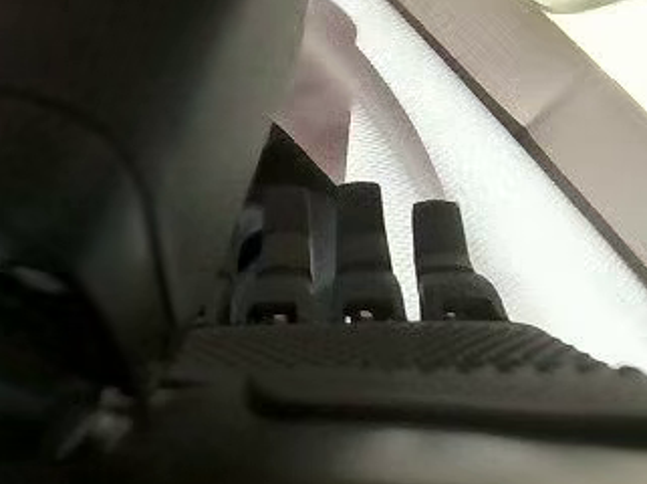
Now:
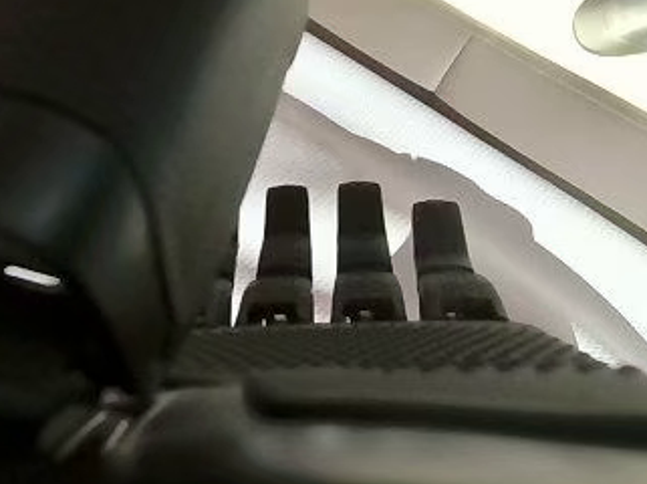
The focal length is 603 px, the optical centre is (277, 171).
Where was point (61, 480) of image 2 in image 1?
on the gripper
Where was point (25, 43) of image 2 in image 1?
on the gripper
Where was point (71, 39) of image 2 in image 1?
on the gripper
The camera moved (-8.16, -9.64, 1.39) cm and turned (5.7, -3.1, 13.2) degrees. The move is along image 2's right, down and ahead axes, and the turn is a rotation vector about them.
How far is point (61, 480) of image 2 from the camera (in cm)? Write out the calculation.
Same point in image 1: it moves with the camera, so can't triangulate
Estimated depth ≈ 5.3 cm
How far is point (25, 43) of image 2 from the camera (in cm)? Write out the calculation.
Same point in image 1: it moves with the camera, so can't triangulate
Estimated depth ≈ 5.3 cm
